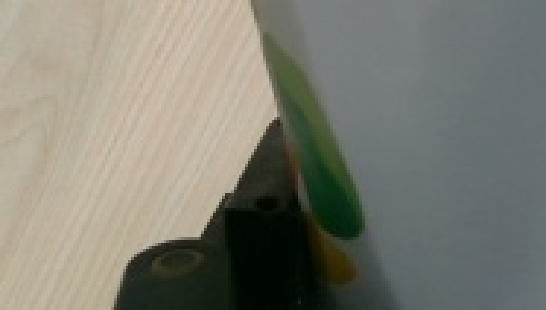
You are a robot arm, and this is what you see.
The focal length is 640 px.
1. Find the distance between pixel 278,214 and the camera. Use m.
0.081
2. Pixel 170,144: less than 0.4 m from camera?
yes
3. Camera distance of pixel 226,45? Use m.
0.304
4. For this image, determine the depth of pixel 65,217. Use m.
0.294
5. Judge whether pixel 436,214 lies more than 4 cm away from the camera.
yes
